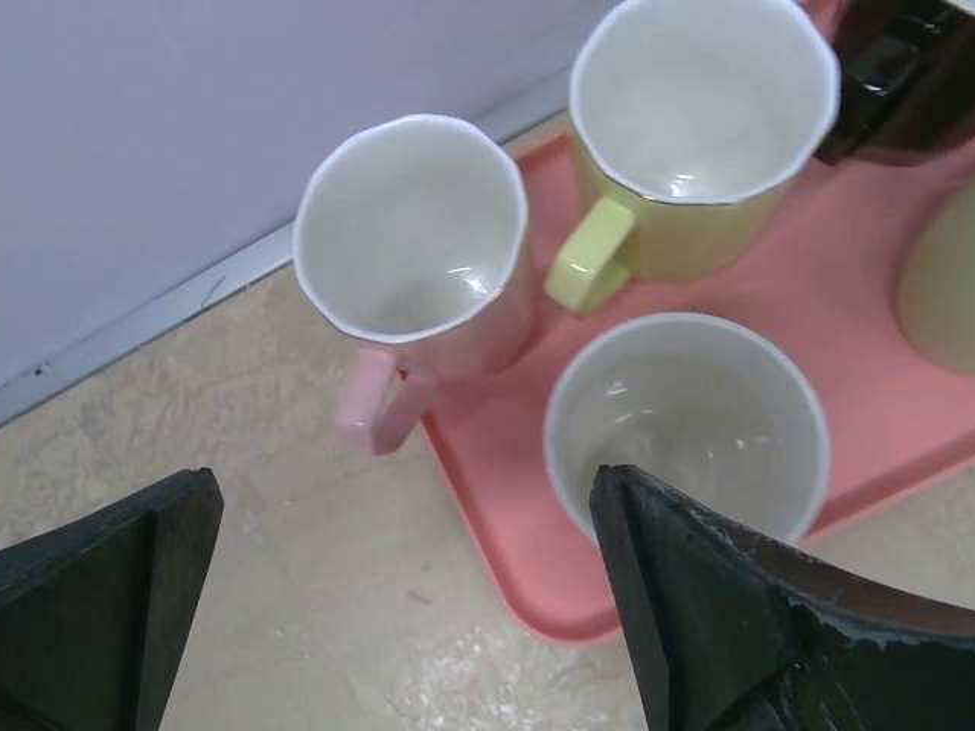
> Is the cup @ (x=704, y=75) right of the gripper or left of it?
right
> In the direction the fingers point, how far is the pink tray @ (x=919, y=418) ahead of the jaws in millimetres?
90
> Advance the TCP 82 millimetres along its approach direction: would it remain short of the cup @ (x=704, y=75)?
yes
> Horizontal alignment with the pink tray requires moving which way, left or right?
right
